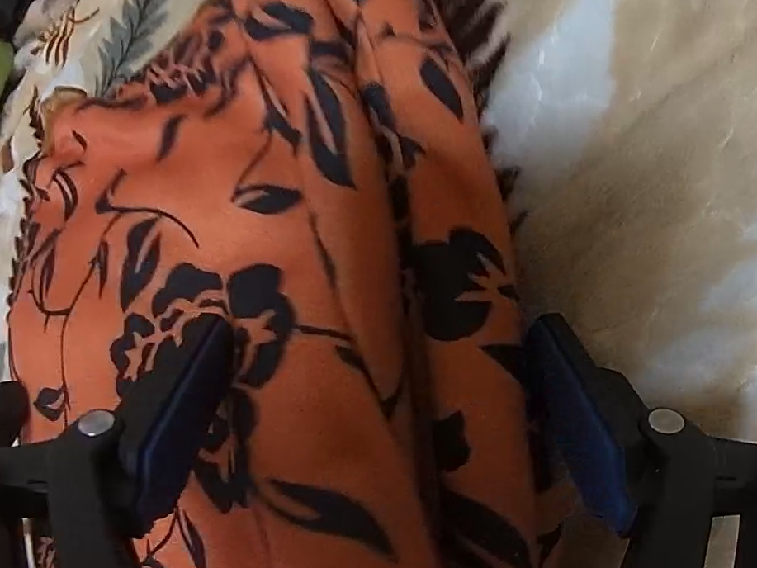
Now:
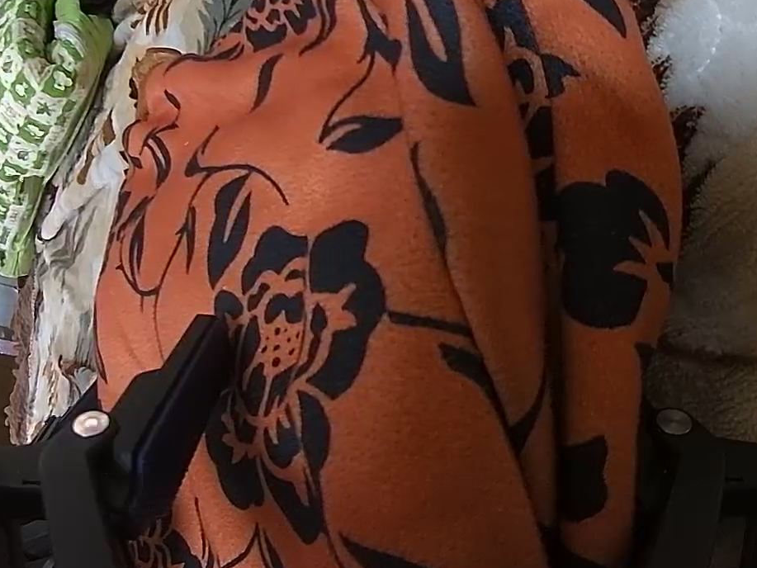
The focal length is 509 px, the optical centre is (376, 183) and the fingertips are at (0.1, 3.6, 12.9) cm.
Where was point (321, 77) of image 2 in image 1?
[225, 142]
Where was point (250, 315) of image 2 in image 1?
[164, 334]
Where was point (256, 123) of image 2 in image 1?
[164, 173]
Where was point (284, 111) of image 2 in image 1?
[192, 167]
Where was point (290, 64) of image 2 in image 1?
[194, 125]
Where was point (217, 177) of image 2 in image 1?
[128, 217]
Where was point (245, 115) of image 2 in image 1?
[151, 164]
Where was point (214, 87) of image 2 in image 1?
[120, 133]
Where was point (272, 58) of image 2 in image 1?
[177, 116]
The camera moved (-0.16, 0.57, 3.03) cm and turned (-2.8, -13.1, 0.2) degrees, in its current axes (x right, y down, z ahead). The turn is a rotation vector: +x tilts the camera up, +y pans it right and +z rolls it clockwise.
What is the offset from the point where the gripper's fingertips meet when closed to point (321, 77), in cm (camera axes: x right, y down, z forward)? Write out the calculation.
Match in image 1: (225, 142)
Lens distortion: small
With the camera's turn undone = (225, 142) rotated by (2.8, 13.1, -0.2) degrees = (345, 119)
Disparity in y = 119 − 77 = 42 px
Pixels from centre = 119 − 183 = -64 px
Depth = (focal length × move down − pixels from centre × move ahead) / disparity = (509 × 0.57 − (-64) × 3.03) / 42 = (290.13 − (-193.92)) / 42 = 484.05 / 42 = 11.5 cm
Right of the camera = (x − centre x) × depth / focal length = (321 − 376) × 11.5 / 509 = -1.2 cm
Down from the camera = (y − centre y) × depth / focal length = (77 − 183) × 11.5 / 509 = -2.4 cm
Offset = (right, down, depth) − fingertips = (-1.2, -2.4, 11.5) − (0.1, 3.6, 12.9) = (-1.3, -6.0, -1.4) cm
If I closed now, would that point be between the fingertips? no
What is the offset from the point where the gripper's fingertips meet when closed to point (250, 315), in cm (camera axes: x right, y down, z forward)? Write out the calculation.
Match in image 1: (164, 334)
Lens distortion: too large to triangulate
Depth by eye ≈ 10.6 cm
Right of the camera ≈ -2.7 cm
Down from the camera ≈ 2.9 cm
Offset = (right, down, depth) − fingertips = (-2.7, 2.9, 10.6) − (0.1, 3.6, 12.9) = (-2.8, -0.7, -2.3) cm
If I closed now, would that point be between the fingertips? maybe
